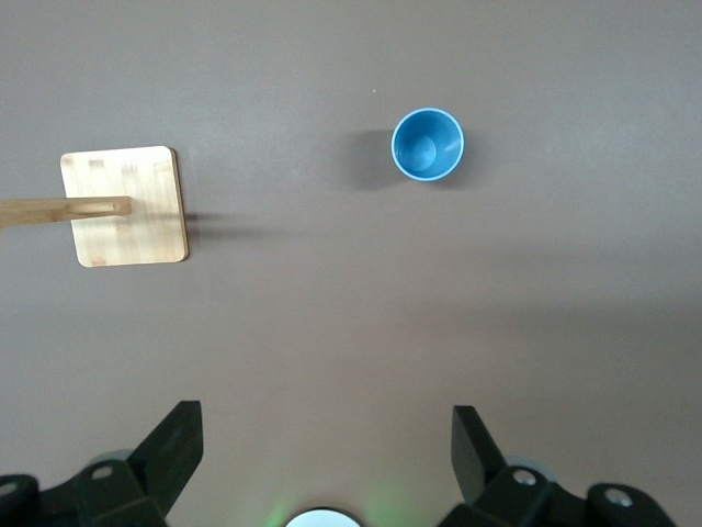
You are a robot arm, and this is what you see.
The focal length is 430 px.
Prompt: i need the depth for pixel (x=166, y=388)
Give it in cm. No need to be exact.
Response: 65

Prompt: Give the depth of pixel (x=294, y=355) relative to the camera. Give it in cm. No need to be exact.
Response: 63

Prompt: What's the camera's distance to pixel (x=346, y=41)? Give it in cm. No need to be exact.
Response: 55

